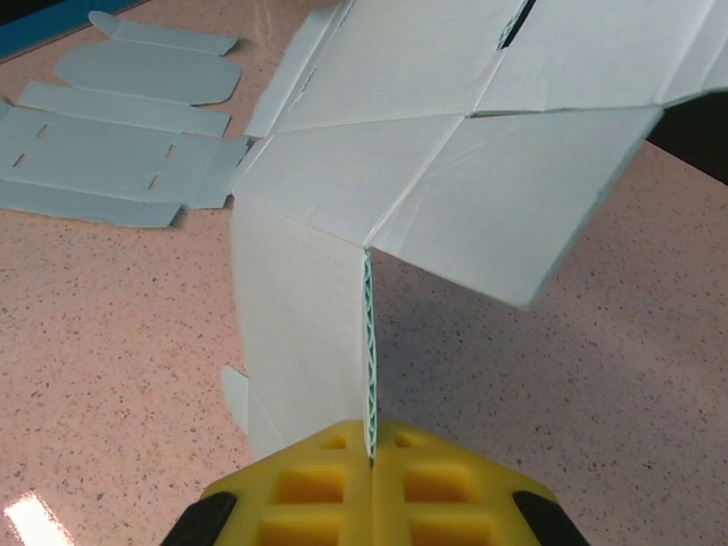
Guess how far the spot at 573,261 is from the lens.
434 millimetres
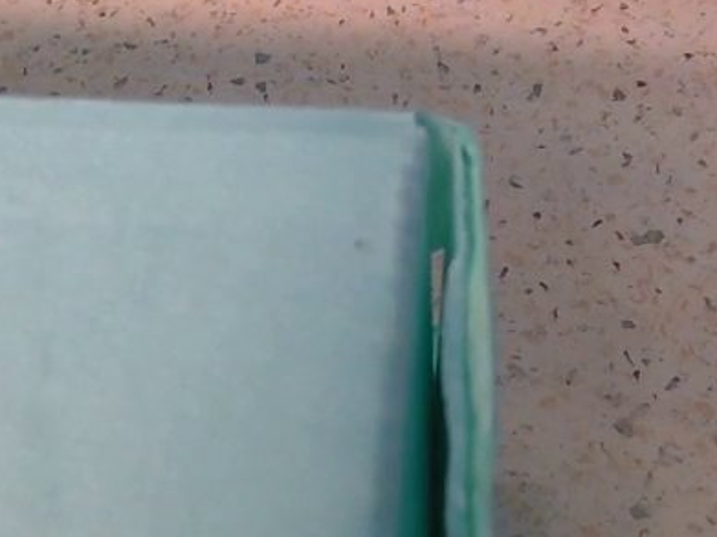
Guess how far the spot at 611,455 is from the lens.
145 millimetres
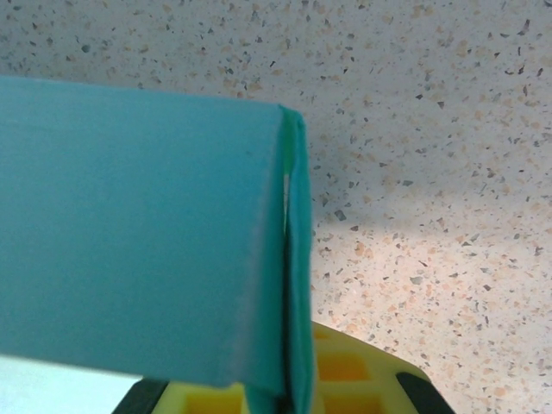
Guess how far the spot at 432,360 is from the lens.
139 millimetres
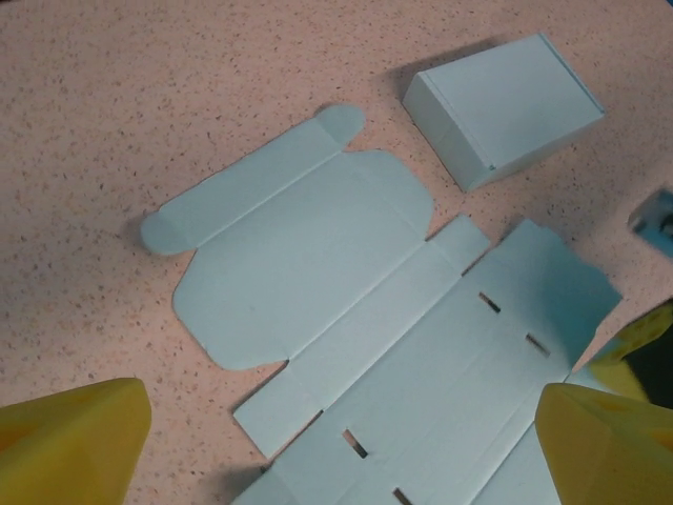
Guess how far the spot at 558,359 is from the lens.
319 millimetres
